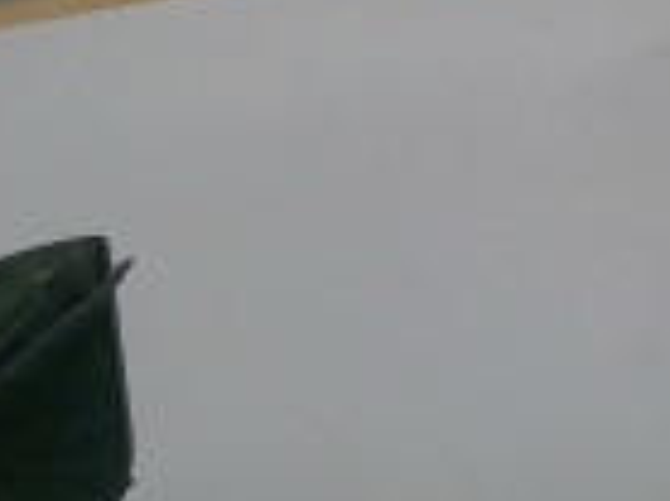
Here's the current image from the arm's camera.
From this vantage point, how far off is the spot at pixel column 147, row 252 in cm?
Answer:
27.1
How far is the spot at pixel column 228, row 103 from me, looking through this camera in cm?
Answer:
33.5
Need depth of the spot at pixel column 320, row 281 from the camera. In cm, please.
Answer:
24.9
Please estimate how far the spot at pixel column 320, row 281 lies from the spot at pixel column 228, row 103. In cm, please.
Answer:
10.6
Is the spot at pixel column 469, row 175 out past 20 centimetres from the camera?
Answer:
yep
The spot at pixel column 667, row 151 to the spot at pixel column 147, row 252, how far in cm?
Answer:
13.8
